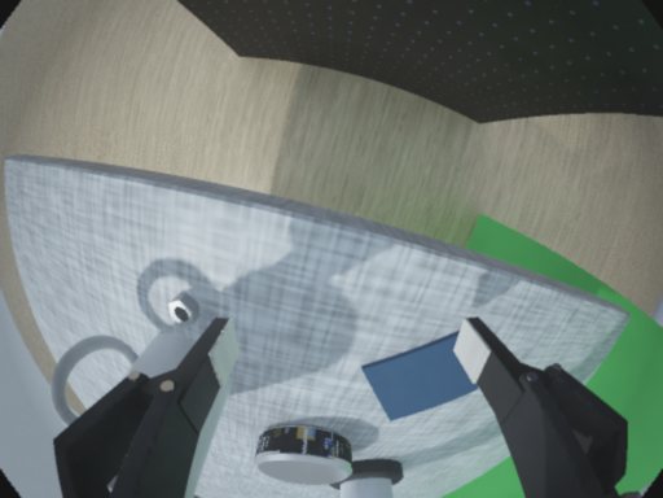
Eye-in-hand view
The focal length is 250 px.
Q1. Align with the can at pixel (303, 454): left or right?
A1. Pretty sure it's left.

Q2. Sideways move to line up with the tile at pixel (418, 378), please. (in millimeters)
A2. That's 48 millimeters to the right.

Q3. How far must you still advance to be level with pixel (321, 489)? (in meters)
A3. 0.040 meters from the fingertips.

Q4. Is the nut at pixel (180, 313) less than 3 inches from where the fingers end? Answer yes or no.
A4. No.

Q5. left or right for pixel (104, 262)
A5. Left, that's it.

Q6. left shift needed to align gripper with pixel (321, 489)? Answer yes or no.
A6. Yes.

